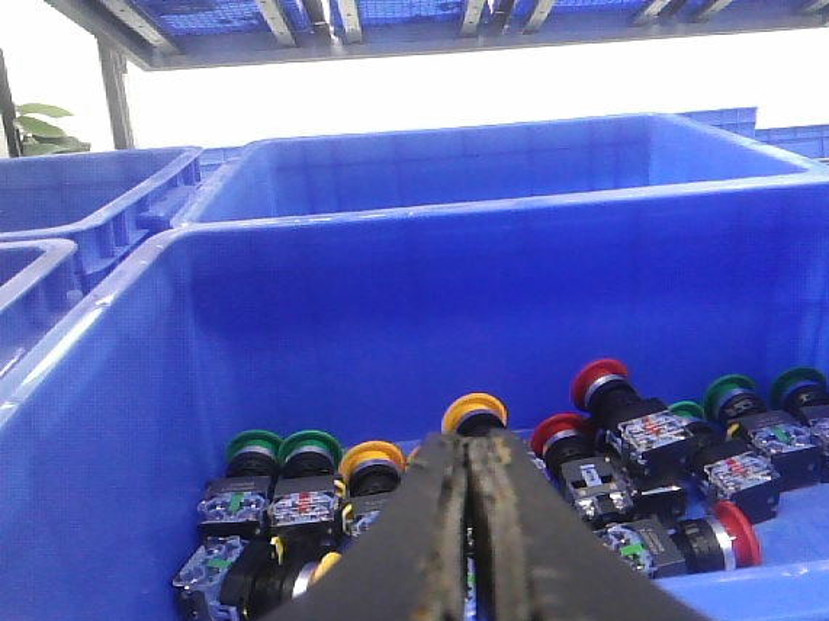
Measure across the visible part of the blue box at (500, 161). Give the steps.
True span ≈ 42.8 cm
Edge pixels: (205, 184), (752, 142)
Span in the image = √((752 - 205)² + (184 - 142)²) = 549 px
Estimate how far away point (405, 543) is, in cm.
8.1
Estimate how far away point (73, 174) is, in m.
0.685
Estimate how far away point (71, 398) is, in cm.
26.8
